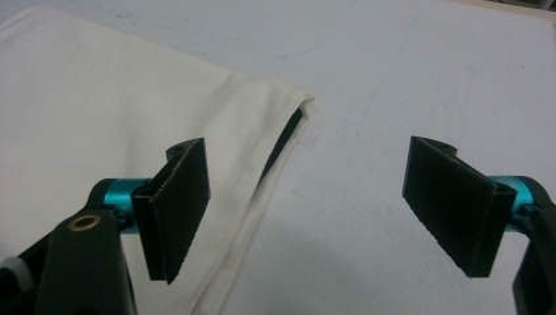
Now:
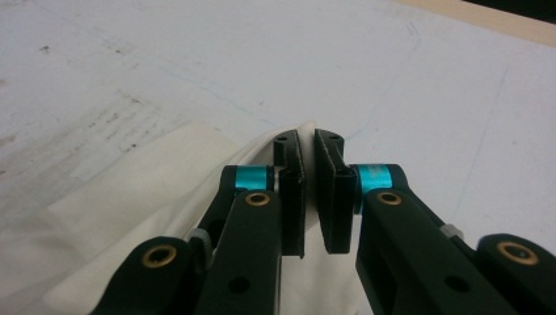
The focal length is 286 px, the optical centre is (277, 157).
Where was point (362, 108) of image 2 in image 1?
[314, 37]
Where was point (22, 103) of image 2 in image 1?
[40, 48]
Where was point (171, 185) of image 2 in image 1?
[171, 84]
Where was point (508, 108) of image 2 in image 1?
[417, 33]
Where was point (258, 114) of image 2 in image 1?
[236, 44]
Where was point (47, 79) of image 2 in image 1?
[59, 34]
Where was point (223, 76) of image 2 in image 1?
[207, 26]
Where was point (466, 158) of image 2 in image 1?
[388, 58]
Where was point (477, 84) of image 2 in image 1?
[397, 22]
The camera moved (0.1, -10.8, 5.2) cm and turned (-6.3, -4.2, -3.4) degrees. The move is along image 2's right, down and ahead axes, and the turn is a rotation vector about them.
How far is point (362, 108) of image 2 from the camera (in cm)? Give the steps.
Same point in image 1: (314, 37)
Lens distortion: small
Corrected for the turn = (314, 37) rotated by (6.3, 4.2, 3.4) degrees = (347, -1)
Disparity in y = -1 - 108 = -109 px
Pixels from centre = -1 - 157 = -158 px
Depth = (focal length · move down - pixels from centre · move ahead) / disparity = (286 · (-10.8) - (-158) · 5.2) / (-109) = (-3088.8 - (-821.6)) / (-109) = -2267.2 / (-109) = 20.8 cm
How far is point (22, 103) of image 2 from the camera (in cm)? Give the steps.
Same point in image 1: (40, 48)
Lens distortion: small
Corrected for the turn = (40, 48) rotated by (6.3, 4.2, 3.4) degrees = (70, 4)
Disparity in y = 4 - 103 = -99 px
Pixels from centre = 4 - 157 = -153 px
Depth = (focal length · move down - pixels from centre · move ahead) / disparity = (286 · (-10.8) - (-153) · 5.2) / (-99) = (-3088.8 - (-795.6)) / (-99) = -2293.2 / (-99) = 23.2 cm
